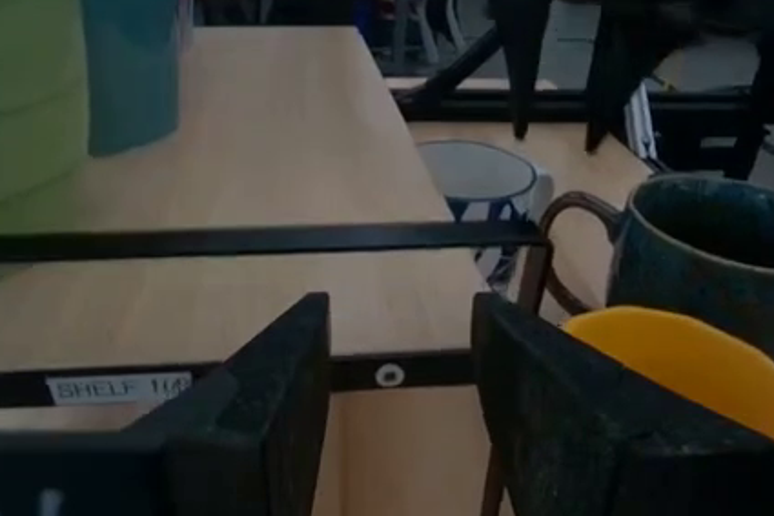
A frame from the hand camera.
left/right distance from the fingertips to the teal mug at x=747, y=245
(1) right 20.6 cm
(2) left 20.6 cm

(1)

Estimate how much forward motion is left before the fingertips draw level with the teal mug at x=747, y=245.
(1) 53.4 cm
(2) 20.6 cm
(3) 33.1 cm

(2)

